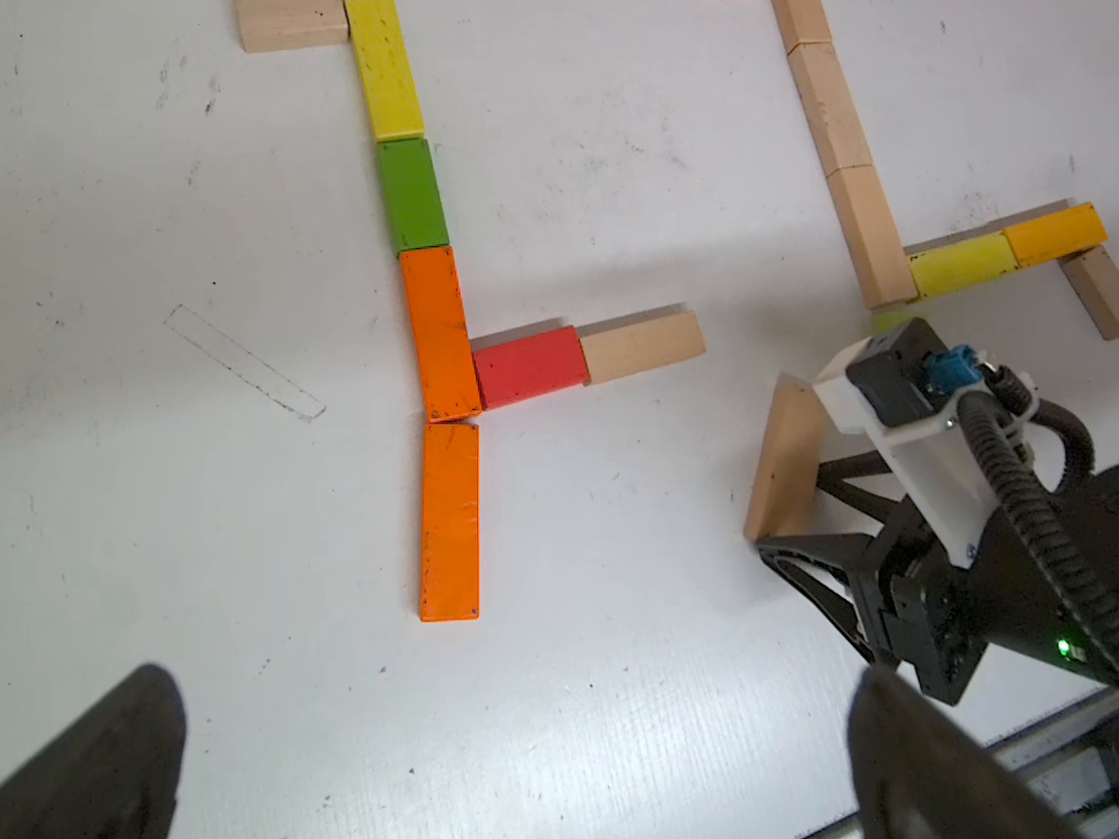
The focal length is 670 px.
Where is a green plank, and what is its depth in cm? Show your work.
Position in the image: (416, 217)
Opposite edges: (400, 139), (422, 248)
Size in pixels = √((422 - 400)² + (248 - 139)²) = 111 px
Actual size ≈ 6.1 cm
Depth = focal length × actual size / size in pixels = 670 × 6.1 / 111 = 36.8 cm
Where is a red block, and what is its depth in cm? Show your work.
Position in the image: (523, 368)
Opposite edges: (479, 380), (582, 353)
Size in pixels = √((582 - 479)² + (380 - 353)²) = 106 px
Actual size ≈ 5.8 cm
Depth = focal length × actual size / size in pixels = 670 × 5.8 / 106 = 36.7 cm
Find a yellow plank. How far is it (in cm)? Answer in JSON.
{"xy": [370, 4], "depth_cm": 39.7}
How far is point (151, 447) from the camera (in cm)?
32.2
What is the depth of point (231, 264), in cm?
35.2
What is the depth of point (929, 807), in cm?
7.7
